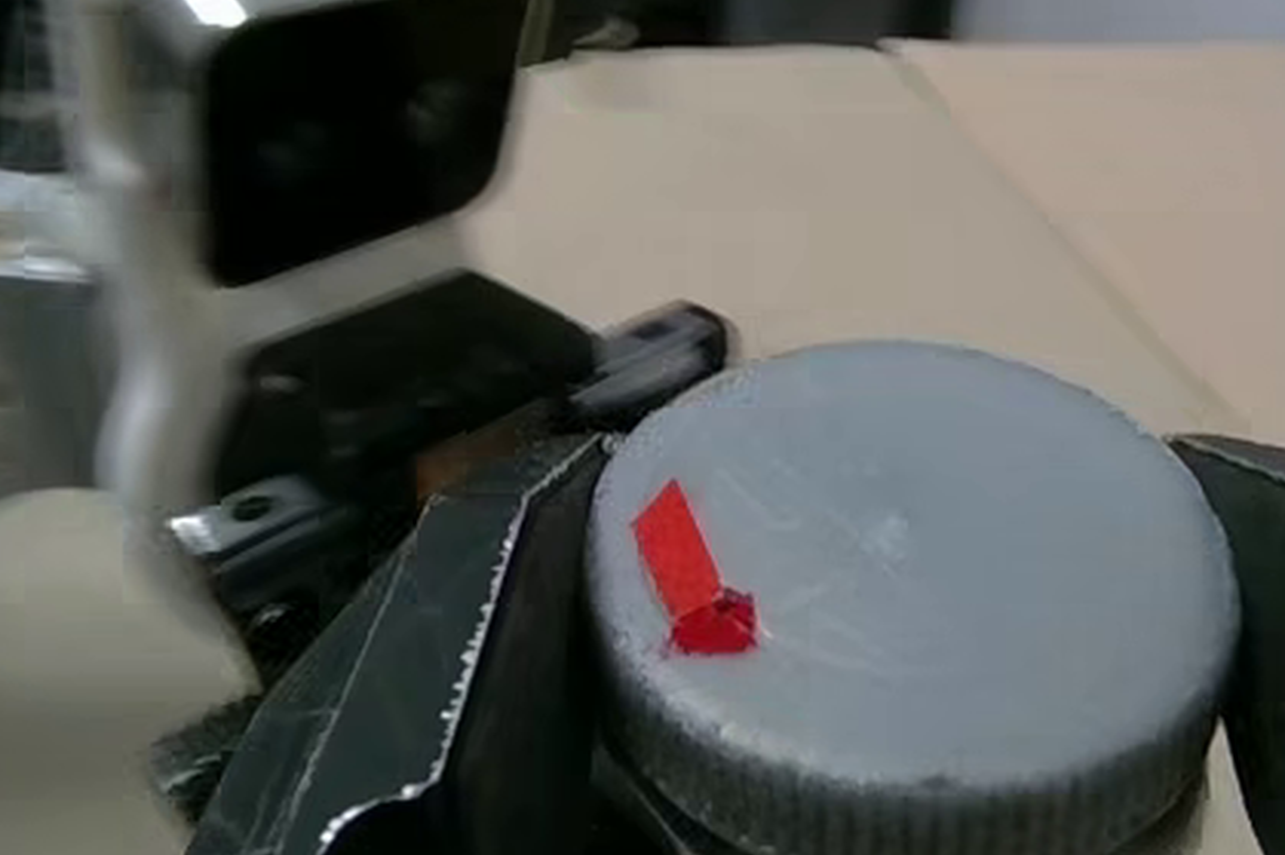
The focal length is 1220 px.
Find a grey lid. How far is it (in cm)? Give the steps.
Location: (903, 577)
Opposite edges: (596, 615), (1237, 615)
Apparent span = 1237 − 596 = 641 px
Actual span ≈ 4.3 cm
Depth = focal length × actual span ÷ apparent span = 1220 × 4.3 ÷ 641 = 8.2 cm
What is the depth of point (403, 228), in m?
0.154
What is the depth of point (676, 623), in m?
0.080
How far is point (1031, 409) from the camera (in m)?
0.097
